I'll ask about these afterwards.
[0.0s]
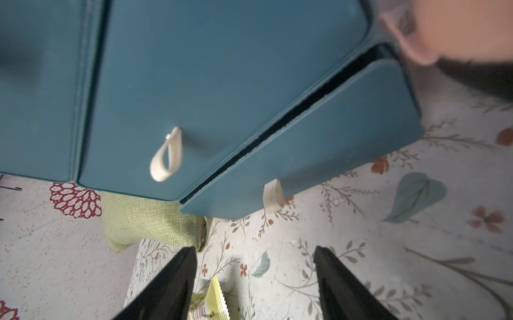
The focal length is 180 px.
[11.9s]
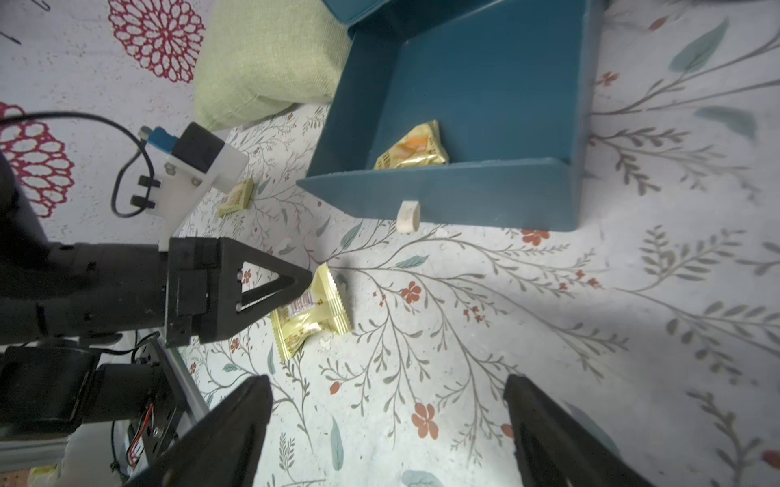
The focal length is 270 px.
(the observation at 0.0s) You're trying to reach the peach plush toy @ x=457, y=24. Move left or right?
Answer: To bring the tool in line with the peach plush toy @ x=457, y=24, nudge it right.
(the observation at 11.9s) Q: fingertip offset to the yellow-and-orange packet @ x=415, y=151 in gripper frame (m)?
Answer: In the end effector's own frame, reaching the yellow-and-orange packet @ x=415, y=151 takes a move of 0.021 m to the right, 0.050 m up and 0.154 m forward.
